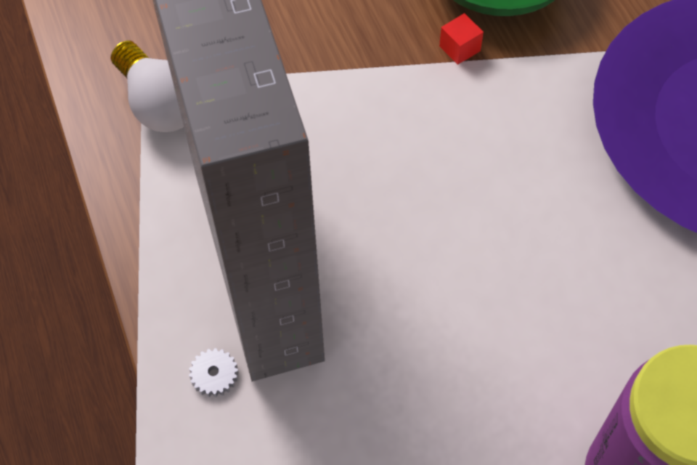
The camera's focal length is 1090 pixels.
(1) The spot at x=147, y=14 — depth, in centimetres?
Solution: About 97 cm from the camera.
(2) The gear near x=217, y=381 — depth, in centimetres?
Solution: About 79 cm from the camera.
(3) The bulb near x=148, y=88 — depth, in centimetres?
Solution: About 86 cm from the camera.
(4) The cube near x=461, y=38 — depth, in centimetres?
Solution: About 92 cm from the camera.
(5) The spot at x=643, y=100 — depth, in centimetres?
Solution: About 91 cm from the camera.
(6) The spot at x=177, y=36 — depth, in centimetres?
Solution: About 58 cm from the camera.
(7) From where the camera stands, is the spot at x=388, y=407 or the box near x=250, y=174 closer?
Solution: The box near x=250, y=174.
